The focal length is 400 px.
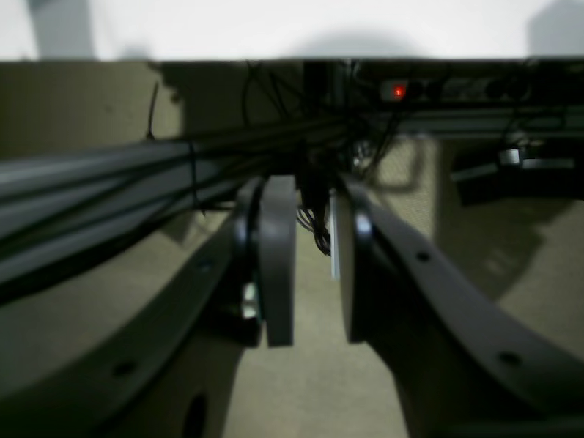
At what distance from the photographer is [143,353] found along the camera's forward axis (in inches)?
2.45

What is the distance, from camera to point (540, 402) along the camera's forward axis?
0.048 metres

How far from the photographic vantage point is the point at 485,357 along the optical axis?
5.6cm

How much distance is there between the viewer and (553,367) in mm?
54

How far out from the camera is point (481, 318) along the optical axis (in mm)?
64

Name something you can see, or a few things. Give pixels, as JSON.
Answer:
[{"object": "table run bundled cables", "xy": [64, 173]}, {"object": "red light", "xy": [397, 90]}]
